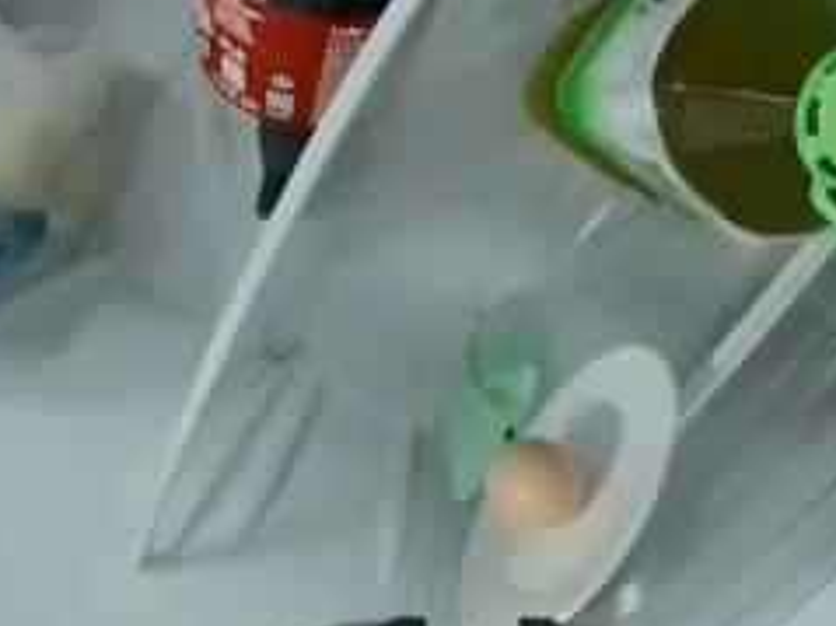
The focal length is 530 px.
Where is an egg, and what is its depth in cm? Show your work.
Position in the image: (543, 491)
Edges: (484, 486), (589, 486)
Size in pixels = 589 - 484 = 105 px
Actual size ≈ 4.5 cm
Depth = focal length × actual size / size in pixels = 530 × 4.5 / 105 = 22.7 cm
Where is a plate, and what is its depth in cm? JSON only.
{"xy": [631, 410], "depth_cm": 22.0}
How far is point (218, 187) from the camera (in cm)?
43.6
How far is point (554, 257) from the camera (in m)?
0.430
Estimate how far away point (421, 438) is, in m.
0.515
